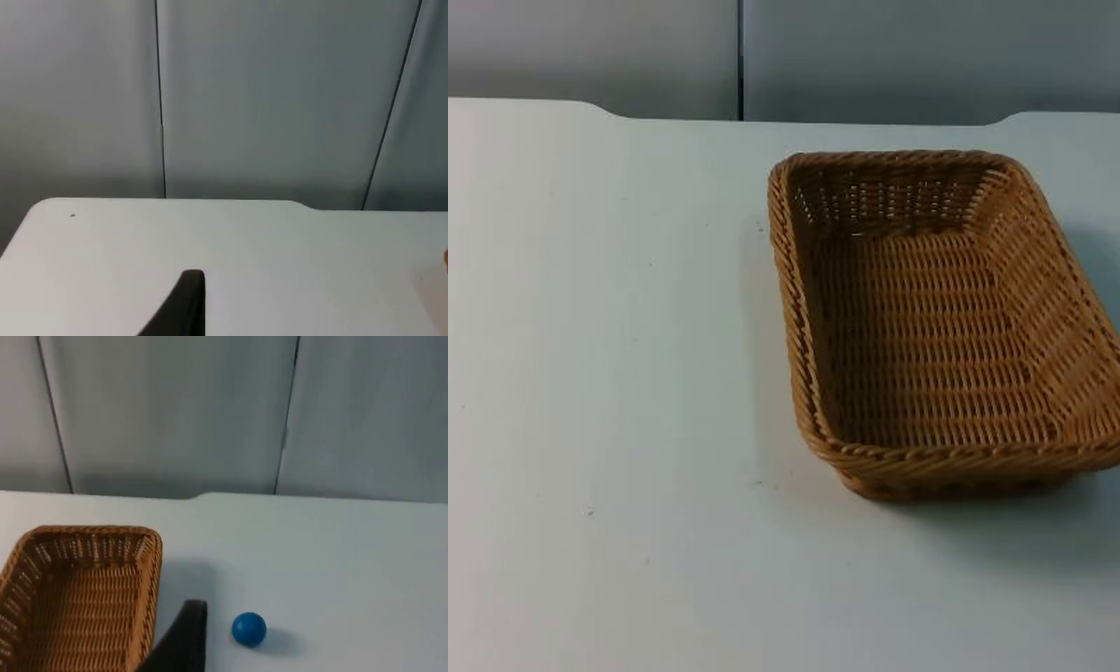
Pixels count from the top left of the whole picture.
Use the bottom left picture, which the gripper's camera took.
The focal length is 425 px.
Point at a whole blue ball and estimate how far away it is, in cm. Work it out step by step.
Position in the image: (248, 628)
Opposite edges: (232, 624), (265, 635)
Apparent size = √((265 − 232)² + (635 − 624)²) = 35 px
Real size ≈ 4.3 cm
Depth = focal length × real size / apparent size = 425 × 4.3 / 35 = 52.2 cm
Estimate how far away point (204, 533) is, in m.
0.706
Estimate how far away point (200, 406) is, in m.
0.719
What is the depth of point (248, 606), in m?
0.591
